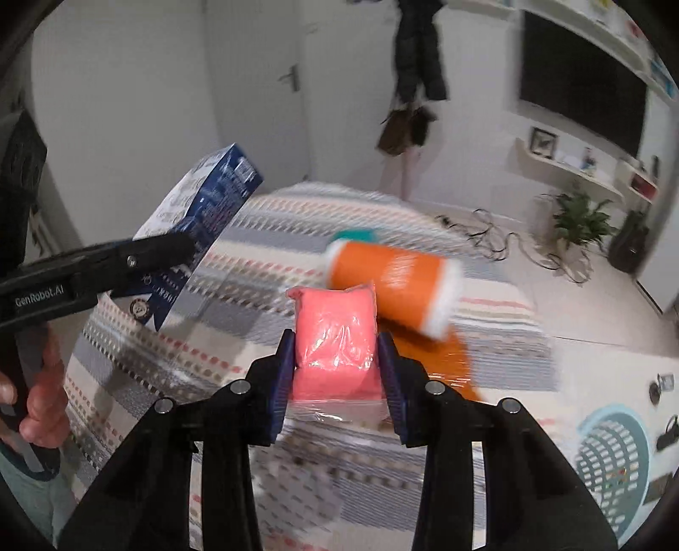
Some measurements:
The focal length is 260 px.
the point at (317, 70) camera depth	1254 millimeters
camera range to the point at (491, 363)	200 millimeters
viewer distance to the point at (516, 405)	64 millimeters
camera-to-point at (524, 234) distance	1484 millimeters
the point at (275, 424) camera distance	74 millimeters
shallower of the point at (370, 66) and the point at (506, 384)	the point at (506, 384)
